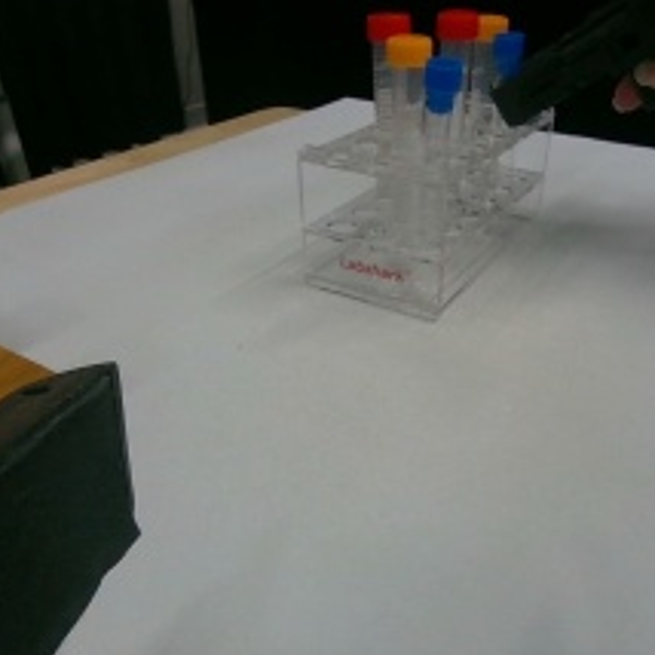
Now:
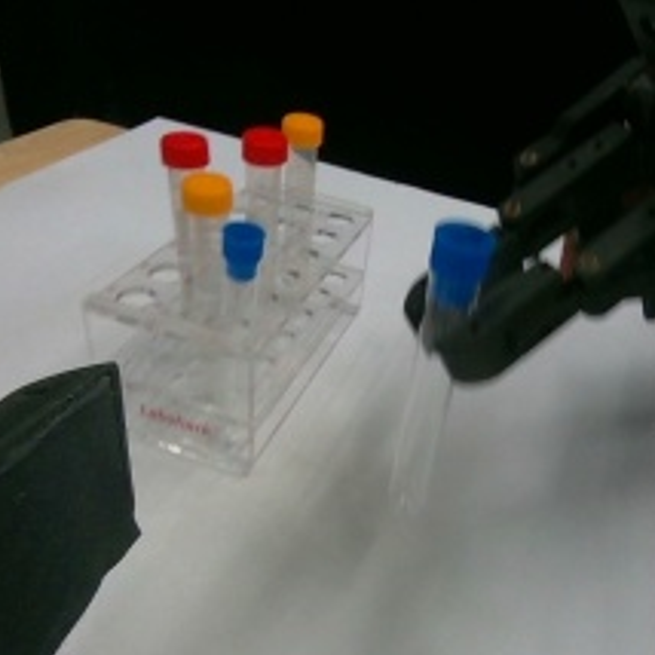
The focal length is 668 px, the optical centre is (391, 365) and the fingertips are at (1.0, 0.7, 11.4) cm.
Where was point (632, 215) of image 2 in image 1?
out of view
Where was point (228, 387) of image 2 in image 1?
[422, 224]
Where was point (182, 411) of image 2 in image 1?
[377, 259]
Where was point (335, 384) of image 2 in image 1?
[515, 266]
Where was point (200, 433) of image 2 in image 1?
[393, 279]
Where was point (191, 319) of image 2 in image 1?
[391, 155]
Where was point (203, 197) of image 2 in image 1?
[406, 49]
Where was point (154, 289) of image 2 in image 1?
[358, 152]
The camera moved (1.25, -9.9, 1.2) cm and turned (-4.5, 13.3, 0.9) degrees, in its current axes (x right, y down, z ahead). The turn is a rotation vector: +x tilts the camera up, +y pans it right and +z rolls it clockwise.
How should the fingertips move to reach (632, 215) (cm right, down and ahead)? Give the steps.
Same point in image 1: out of view, so can't triangulate
Depth: about 18.5 cm
Right of the camera = (x - centre x) * depth / focal length = (632 - 391) * 18.5 / 668 = 6.7 cm
Down from the camera = (y - centre y) * depth / focal length = (215 - 365) * 18.5 / 668 = -4.2 cm
Offset = (right, down, depth) - fingertips = (6.7, -4.2, 18.5) - (1.0, 0.7, 11.4) = (5.7, -4.9, 7.1) cm
Would the fingertips close on that exact spot? no
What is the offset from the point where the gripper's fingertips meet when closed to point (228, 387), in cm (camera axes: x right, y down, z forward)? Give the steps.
Same point in image 1: (422, 224)
Lens distortion: small
With the camera's turn undone = (422, 224) rotated by (4.5, -13.3, -0.9) degrees = (262, 166)
Shift in y = 166 - 387 = -221 px
Pixels from centre = 166 - 365 = -199 px
Depth = (focal length * move down - pixels from centre * move ahead) / shift = (668 * (-9.9) - (-199) * 1.2) / (-221) = (-6613.2 - (-238.8)) / (-221) = -6374.4 / (-221) = 28.8 cm
Right of the camera = (x - centre x) * depth / focal length = (228 - 391) * 28.8 / 668 = -7.0 cm
Down from the camera = (y - centre y) * depth / focal length = (387 - 365) * 28.8 / 668 = 0.9 cm
Offset = (right, down, depth) - fingertips = (-7.0, 0.9, 28.8) - (1.0, 0.7, 11.4) = (-8.0, 0.2, 17.4) cm
Would the fingertips close on that exact spot? no
